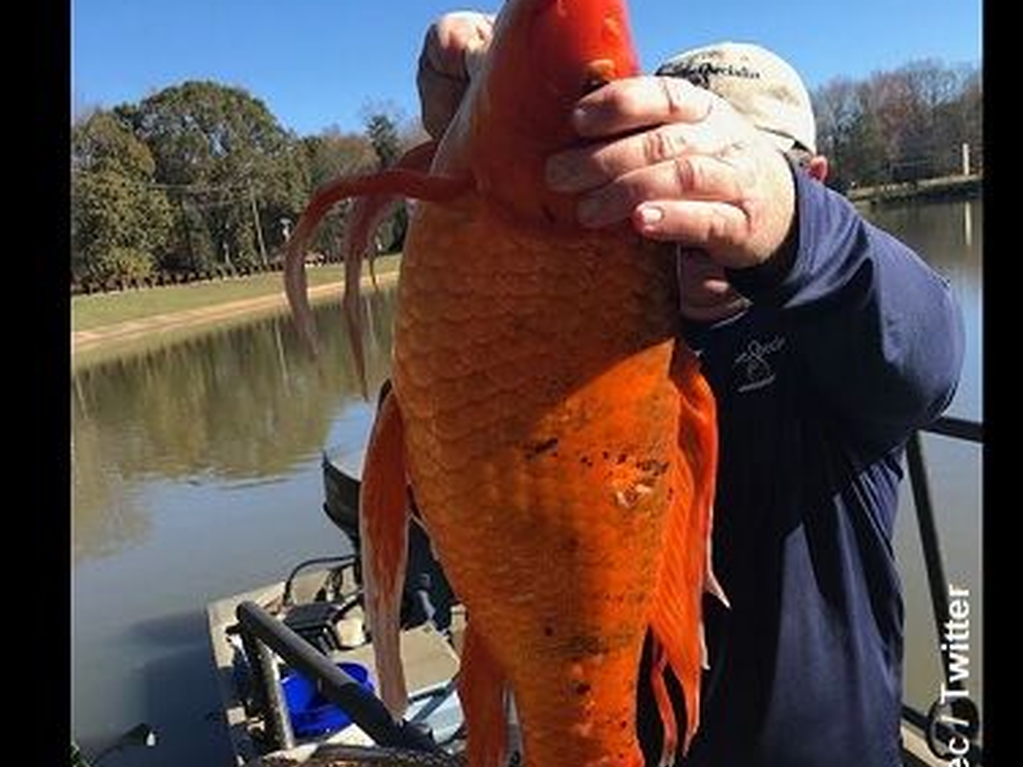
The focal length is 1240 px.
What is the distance between the person holding fish at [784, 439] and the white baseball cap at [752, 88], measured point to point?
Answer:
About 0.38 metres
